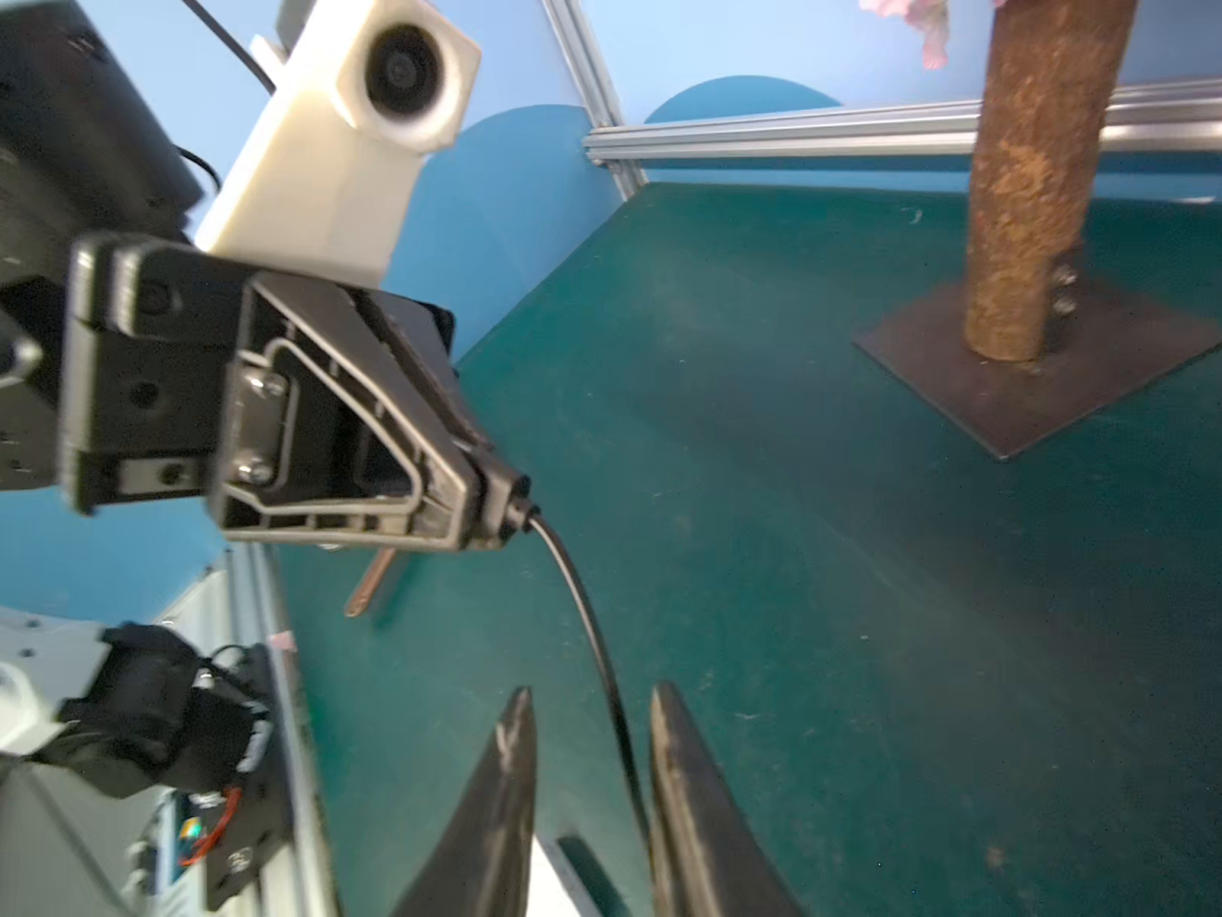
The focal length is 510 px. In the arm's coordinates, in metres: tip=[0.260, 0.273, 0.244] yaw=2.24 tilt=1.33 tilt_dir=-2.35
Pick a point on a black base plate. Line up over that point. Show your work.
Black base plate: at (1124, 341)
Going straight down, the gripper lands at: (799, 915)
Gap right in the image: about 0.276 m
Gap up in the image: about 0.243 m
Image right, in the arm's axes = (cos(yaw), sin(yaw)) = (cos(2.24), sin(2.24)) = (-0.620, 0.784)
Image up, in the arm's axes = (-sin(yaw), cos(yaw)) = (-0.784, -0.620)
Move = gap right * image right + gap up * image up = 0.276 * (-0.620, 0.784) + 0.243 * (-0.784, -0.620) = (-0.362, 0.066) m
Target = tip + move = (0.260, 0.273) + (-0.362, 0.066) = (-0.102, 0.339) m
Distance to move = sqrt((-0.362)^2 + 0.066^2) = 0.368 m
Already lined up (within 0.02 m)? 0.368 >= 0.02, so no
